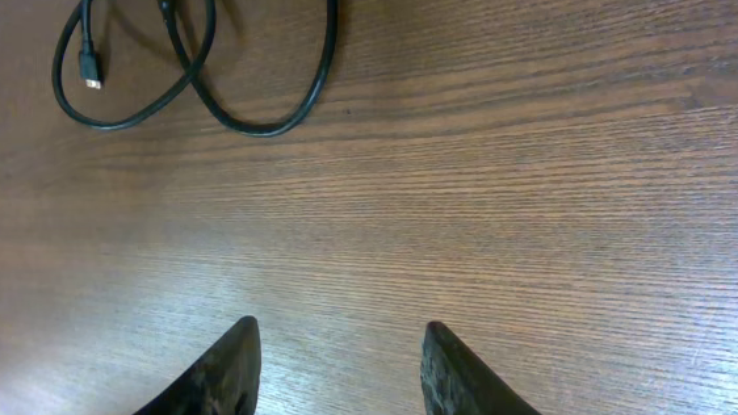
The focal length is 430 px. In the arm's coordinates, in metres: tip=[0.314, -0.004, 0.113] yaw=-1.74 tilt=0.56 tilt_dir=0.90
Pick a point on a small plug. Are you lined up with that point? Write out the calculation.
Small plug: pixel (89, 66)
Going straight down, the gripper lands at: (472, 220)
Error right in the picture ≈ -0.281 m
Error up in the picture ≈ 0.082 m
Picture right, in the arm's axes = (cos(yaw), sin(yaw)) = (cos(-1.74), sin(-1.74)) = (-0.168, -0.986)
Picture up, in the arm's axes = (-sin(yaw), cos(yaw)) = (0.986, -0.168)
Move = error right × picture right + error up × picture up = -0.281 × (-0.168, -0.986) + 0.082 × (0.986, -0.168) = (0.128, 0.263) m
Goal = tip + move = (0.314, -0.004) + (0.128, 0.263) = (0.442, 0.259) m
Distance to move = √(0.128² + 0.263²) = 0.292 m
Lined up (within 0.02 m)? 0.292 ≥ 0.02, so no
